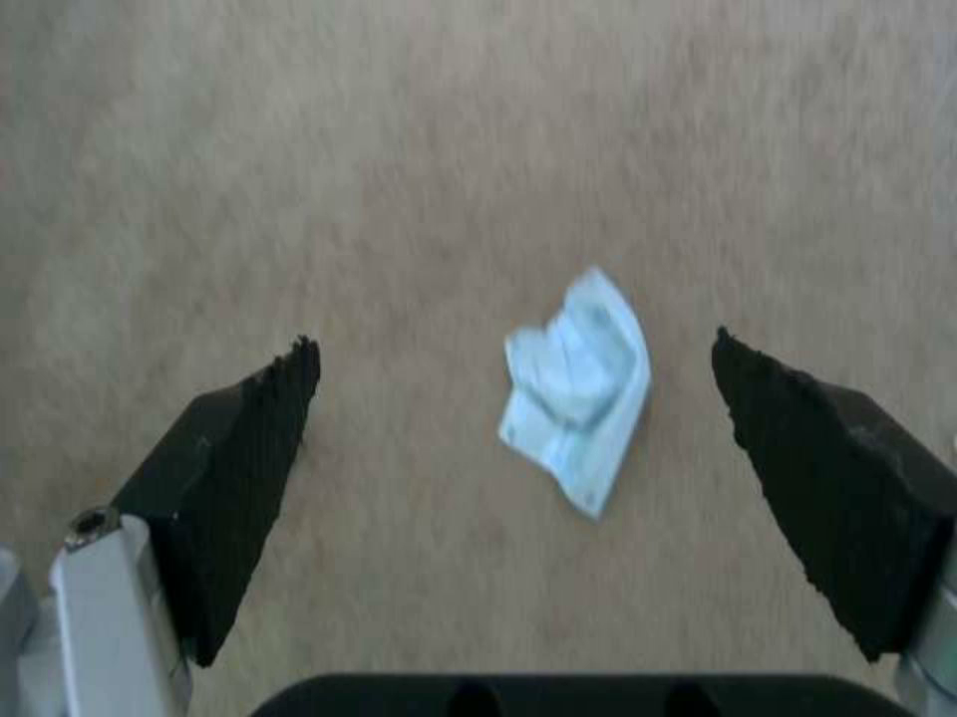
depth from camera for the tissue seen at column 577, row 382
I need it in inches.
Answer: about 13.4 inches
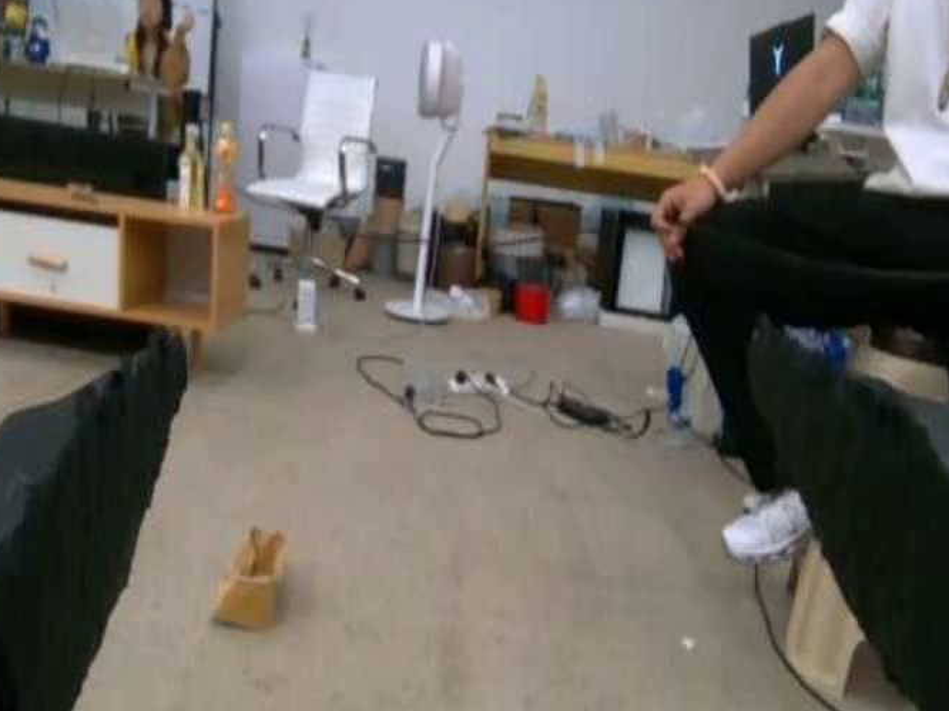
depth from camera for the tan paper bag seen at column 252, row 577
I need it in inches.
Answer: about 41.6 inches
